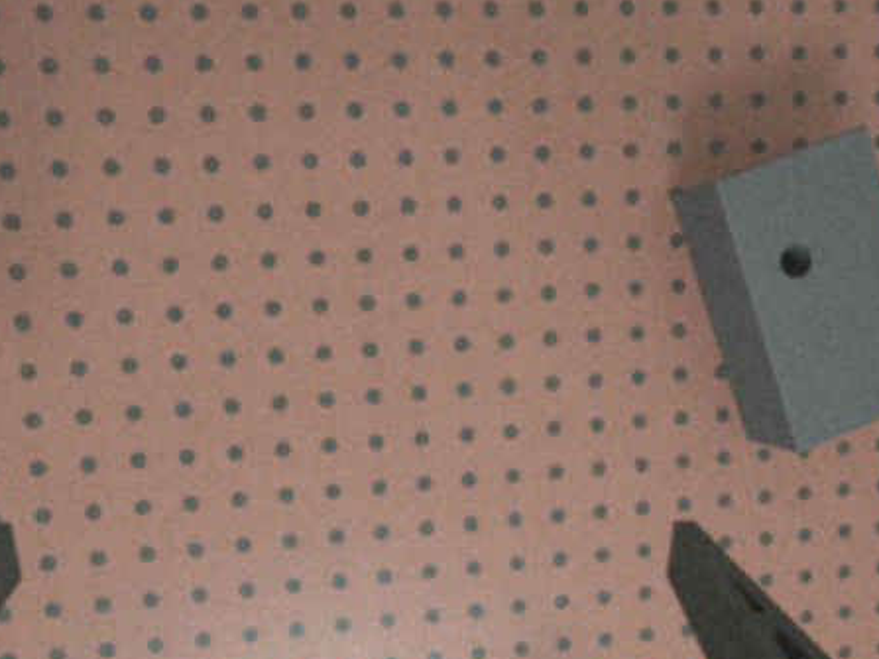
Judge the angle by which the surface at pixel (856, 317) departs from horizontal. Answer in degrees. 0
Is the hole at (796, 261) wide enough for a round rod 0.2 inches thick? Yes
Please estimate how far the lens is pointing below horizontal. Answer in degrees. 80
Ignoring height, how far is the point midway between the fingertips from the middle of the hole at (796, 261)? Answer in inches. 4.4
